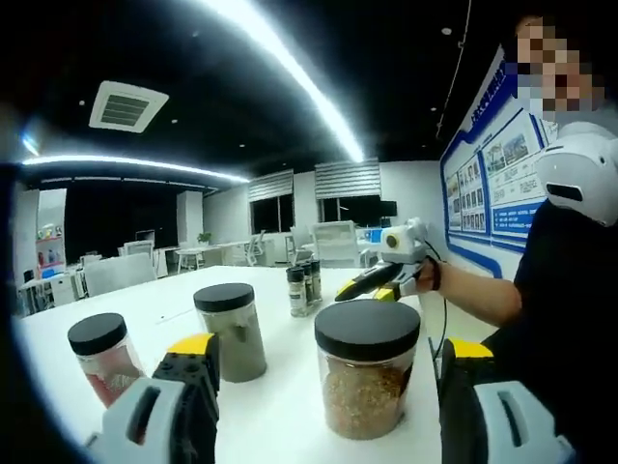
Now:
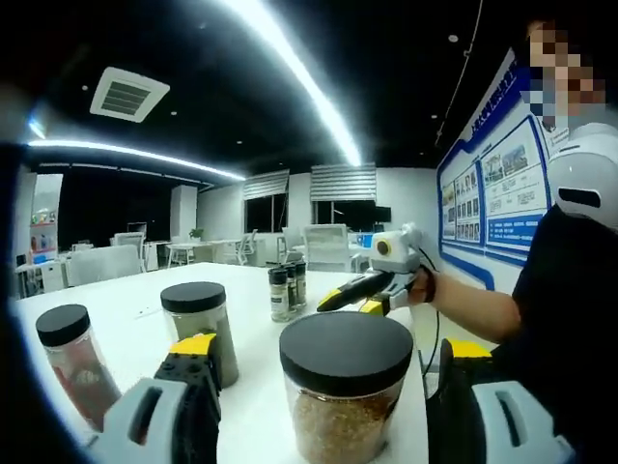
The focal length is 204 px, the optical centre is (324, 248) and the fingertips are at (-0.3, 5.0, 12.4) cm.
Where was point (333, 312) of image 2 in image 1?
[350, 301]
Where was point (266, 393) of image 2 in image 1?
[294, 380]
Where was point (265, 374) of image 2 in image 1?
[290, 364]
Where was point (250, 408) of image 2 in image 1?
[280, 394]
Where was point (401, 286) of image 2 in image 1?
[409, 275]
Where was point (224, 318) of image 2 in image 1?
[254, 315]
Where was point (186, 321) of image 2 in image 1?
[218, 319]
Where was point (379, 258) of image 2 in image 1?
[389, 251]
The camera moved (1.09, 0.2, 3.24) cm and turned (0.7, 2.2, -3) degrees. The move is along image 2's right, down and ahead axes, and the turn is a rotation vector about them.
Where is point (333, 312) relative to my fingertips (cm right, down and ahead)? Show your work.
Same point in image 1: (350, 301)
Lens distortion: small
Corrected for the turn = (350, 301) rotated by (-0.7, -2.2, 3) degrees = (339, 305)
Parallax in y = 305 − 312 = -7 px, too small to triangulate
Depth by eye ≈ 15.8 cm
Right of the camera ≈ 0.8 cm
Down from the camera ≈ 5.2 cm
Offset = (right, down, depth) − fingertips = (0.8, 5.2, 15.8) − (-0.3, 5.0, 12.4) = (1.1, 0.2, 3.4) cm
Between the fingers? no
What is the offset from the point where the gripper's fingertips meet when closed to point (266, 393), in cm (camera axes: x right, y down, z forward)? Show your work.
Same point in image 1: (294, 380)
Lens distortion: too large to triangulate
Depth by eye ≈ 18.8 cm
Right of the camera ≈ -6.9 cm
Down from the camera ≈ 17.1 cm
Offset = (right, down, depth) − fingertips = (-6.9, 17.1, 18.8) − (-0.3, 5.0, 12.4) = (-6.6, 12.1, 6.4) cm
Between the fingers? no
